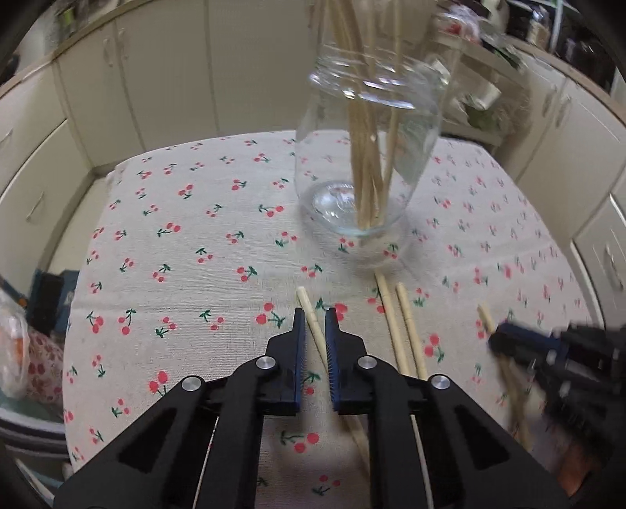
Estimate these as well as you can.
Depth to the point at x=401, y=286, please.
5.7 in
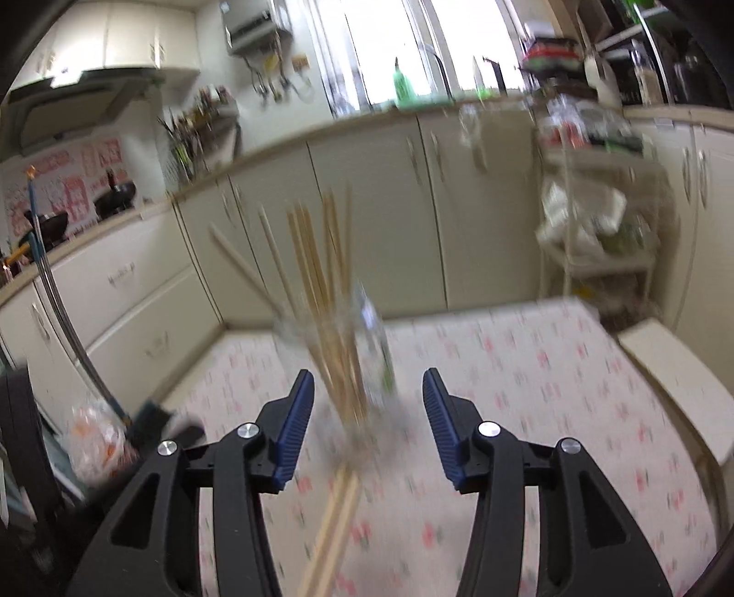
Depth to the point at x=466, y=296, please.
38.5 in
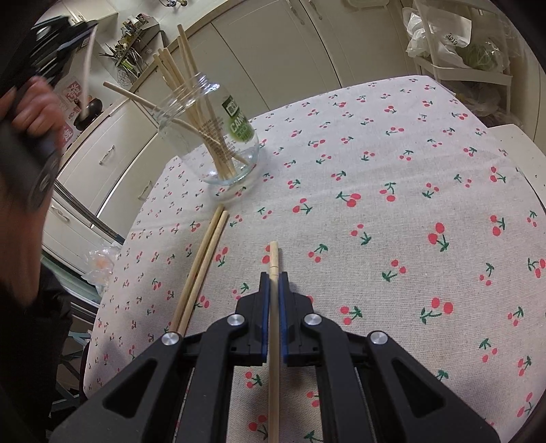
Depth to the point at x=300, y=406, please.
3.1 in
